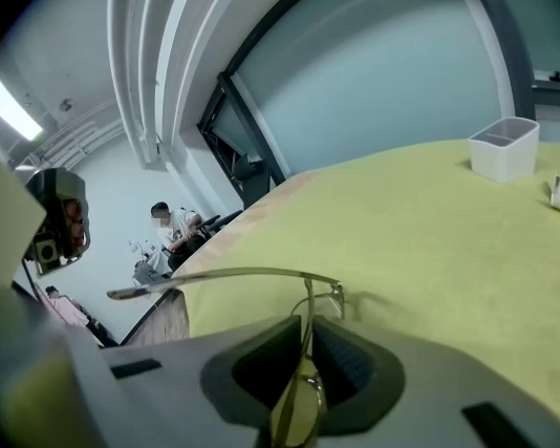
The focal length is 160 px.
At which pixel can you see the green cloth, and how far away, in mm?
(434, 243), 119 mm

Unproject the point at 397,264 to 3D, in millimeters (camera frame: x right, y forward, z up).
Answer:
(118, 129, -40)

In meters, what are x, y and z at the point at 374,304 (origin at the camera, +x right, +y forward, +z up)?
(0.082, 0.112, -0.070)

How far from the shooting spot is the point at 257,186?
120.2 centimetres

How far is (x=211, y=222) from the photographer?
131.1 centimetres

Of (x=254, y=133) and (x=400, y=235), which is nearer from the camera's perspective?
(x=400, y=235)

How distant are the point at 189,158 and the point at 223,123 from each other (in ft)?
2.11

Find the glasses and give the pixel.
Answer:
(295,390)

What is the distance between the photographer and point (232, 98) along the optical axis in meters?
1.12

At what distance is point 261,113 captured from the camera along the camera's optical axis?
1.17 metres

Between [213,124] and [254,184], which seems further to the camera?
[213,124]

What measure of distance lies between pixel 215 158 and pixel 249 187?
0.91 meters

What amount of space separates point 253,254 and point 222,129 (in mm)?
1877

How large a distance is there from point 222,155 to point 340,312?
2.13 metres

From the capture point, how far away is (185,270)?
1.537ft

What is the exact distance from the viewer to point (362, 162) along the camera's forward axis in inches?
19.40

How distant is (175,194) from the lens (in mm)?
2343

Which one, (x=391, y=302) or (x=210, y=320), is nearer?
(x=391, y=302)

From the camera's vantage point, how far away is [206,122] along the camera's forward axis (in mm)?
1609
